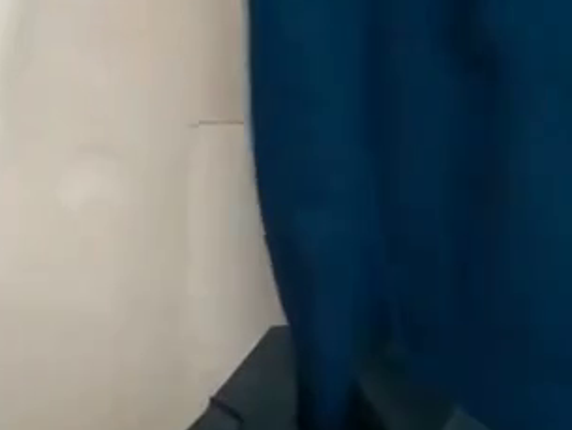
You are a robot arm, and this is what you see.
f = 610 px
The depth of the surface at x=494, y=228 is 12.1 cm.
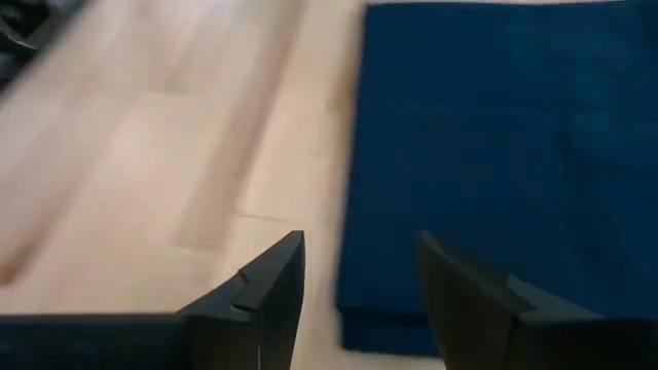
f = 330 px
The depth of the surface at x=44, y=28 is 23.9 cm.
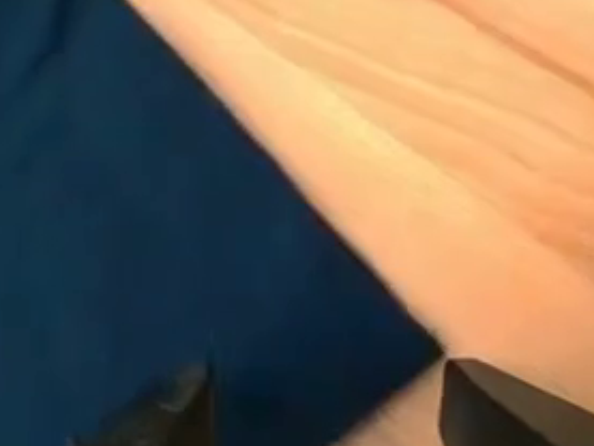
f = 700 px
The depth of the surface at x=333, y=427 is 11.5 cm.
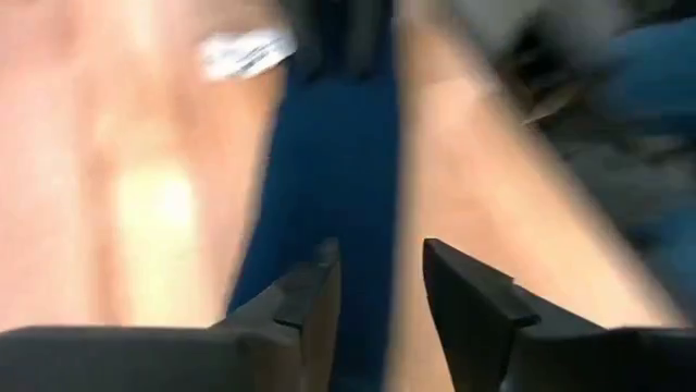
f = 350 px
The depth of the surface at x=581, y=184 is 19.9 cm.
